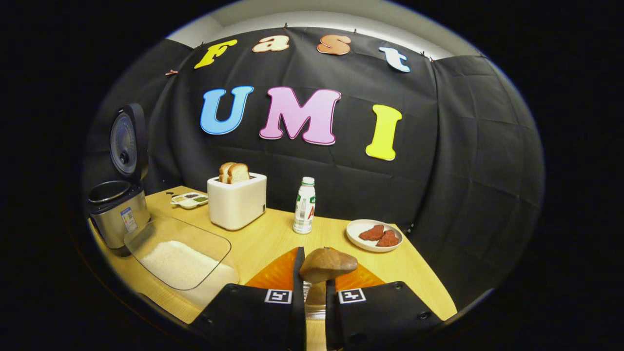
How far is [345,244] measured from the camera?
43.8 centimetres

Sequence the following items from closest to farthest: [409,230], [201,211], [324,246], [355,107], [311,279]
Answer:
[311,279] < [324,246] < [201,211] < [355,107] < [409,230]

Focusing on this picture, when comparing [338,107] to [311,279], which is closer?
[311,279]

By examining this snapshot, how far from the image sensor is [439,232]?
0.591m

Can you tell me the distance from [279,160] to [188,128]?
60.9cm

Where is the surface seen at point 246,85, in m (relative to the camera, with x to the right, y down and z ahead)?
(-0.341, -0.547, 0.621)

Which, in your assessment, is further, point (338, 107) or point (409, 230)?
point (409, 230)

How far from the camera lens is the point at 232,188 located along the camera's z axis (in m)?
0.389

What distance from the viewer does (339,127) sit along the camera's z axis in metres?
0.653

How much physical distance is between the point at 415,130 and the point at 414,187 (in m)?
0.340

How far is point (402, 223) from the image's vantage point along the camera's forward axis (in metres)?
0.737

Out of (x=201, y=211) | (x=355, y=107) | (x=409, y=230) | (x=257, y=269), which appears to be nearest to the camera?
(x=257, y=269)

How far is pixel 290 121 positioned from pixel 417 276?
0.791 m

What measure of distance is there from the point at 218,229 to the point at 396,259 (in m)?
0.554

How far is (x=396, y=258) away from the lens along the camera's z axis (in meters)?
0.365

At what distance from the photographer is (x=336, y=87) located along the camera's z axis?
0.622 meters

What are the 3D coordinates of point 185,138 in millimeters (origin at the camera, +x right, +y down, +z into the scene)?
(-736, -266, 652)

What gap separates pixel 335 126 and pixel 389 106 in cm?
31.7

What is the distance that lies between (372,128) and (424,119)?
1.151ft

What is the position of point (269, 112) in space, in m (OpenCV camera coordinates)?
(-0.201, -0.348, 0.644)

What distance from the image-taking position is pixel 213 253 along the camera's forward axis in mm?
289

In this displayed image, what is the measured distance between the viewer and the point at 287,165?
2.241 ft
